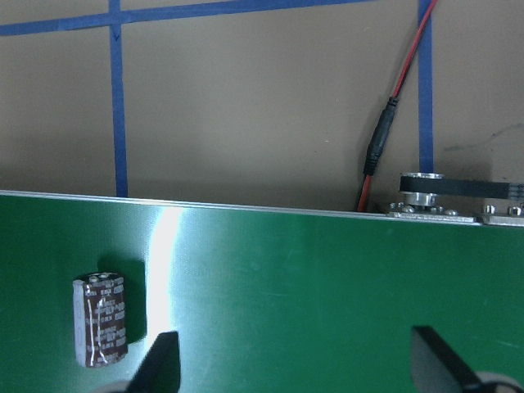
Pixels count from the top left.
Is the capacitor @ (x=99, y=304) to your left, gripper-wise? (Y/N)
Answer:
Y.
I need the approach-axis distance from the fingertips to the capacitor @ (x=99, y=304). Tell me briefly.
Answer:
Still 3.0 inches.
